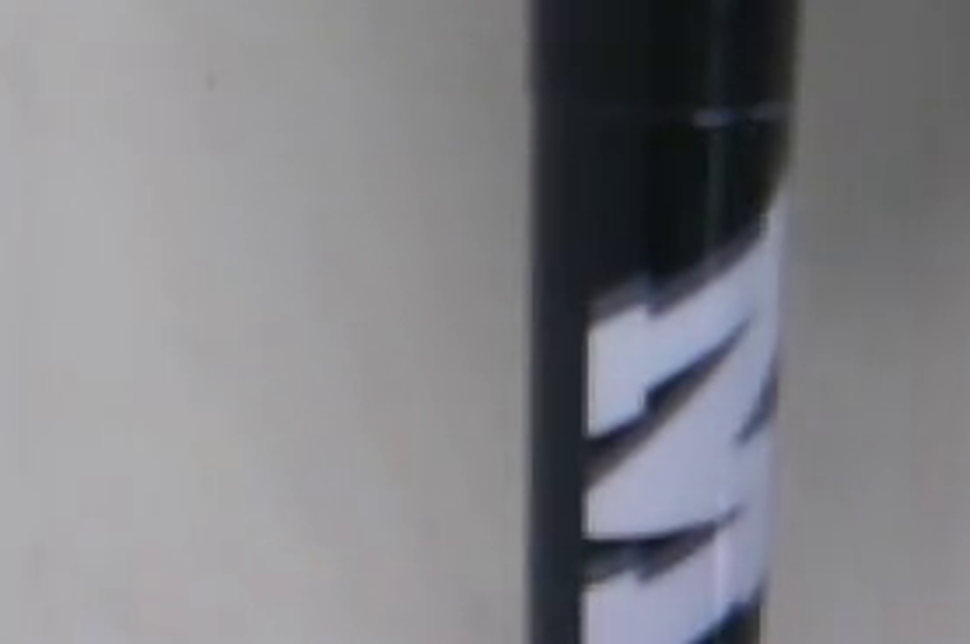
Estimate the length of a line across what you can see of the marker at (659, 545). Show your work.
True size ~ 1.3 cm
Edge pixels: (532, 545), (770, 546)
Apparent size = sqrt((770 - 532)**2 + (546 - 545)**2) = 238 px
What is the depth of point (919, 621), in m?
0.16
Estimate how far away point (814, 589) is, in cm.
16.1
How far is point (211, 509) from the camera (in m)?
0.17
